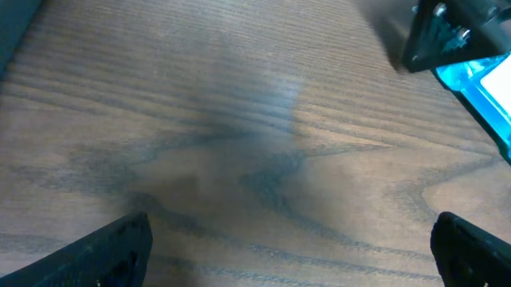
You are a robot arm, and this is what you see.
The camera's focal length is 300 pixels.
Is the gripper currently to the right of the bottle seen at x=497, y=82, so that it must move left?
No
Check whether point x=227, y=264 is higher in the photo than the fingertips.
No
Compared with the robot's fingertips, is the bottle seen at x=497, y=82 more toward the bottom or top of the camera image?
Top
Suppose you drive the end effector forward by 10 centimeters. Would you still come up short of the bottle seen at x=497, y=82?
Yes
